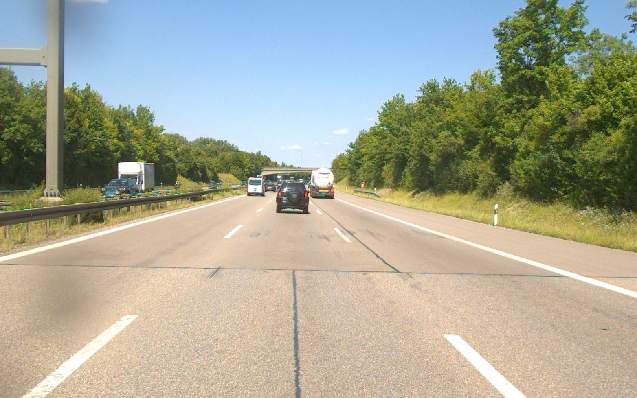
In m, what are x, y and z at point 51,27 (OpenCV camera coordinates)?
(-8.91, -5.45, 21.68)

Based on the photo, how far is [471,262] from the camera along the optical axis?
1358 centimetres

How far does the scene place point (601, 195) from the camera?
30.5 m

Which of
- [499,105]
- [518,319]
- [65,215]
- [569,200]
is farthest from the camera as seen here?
[499,105]

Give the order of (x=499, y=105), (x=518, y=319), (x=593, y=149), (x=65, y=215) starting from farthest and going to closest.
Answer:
(x=499, y=105)
(x=593, y=149)
(x=65, y=215)
(x=518, y=319)

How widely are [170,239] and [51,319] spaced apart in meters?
9.74

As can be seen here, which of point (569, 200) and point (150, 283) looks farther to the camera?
point (569, 200)

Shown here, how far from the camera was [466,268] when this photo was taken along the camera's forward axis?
1233 centimetres

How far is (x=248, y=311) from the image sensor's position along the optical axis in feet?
25.1

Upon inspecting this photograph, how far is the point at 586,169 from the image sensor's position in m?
31.3

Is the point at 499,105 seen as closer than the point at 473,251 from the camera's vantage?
No

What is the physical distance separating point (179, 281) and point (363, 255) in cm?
544

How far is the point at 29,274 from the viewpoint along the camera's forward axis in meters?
10.3

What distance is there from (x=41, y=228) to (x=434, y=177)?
47792mm

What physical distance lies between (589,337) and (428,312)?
1.84 meters

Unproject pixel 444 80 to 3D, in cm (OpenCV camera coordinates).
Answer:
(1343, -1209, 7025)

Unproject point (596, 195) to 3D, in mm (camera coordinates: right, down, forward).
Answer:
(12896, -134, 30746)

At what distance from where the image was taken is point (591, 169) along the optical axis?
101 feet

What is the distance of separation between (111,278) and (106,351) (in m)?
4.51

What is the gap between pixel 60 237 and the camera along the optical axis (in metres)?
16.8

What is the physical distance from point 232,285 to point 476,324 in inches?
147

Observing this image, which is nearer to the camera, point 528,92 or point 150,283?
point 150,283

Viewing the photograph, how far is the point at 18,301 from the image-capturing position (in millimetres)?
8099
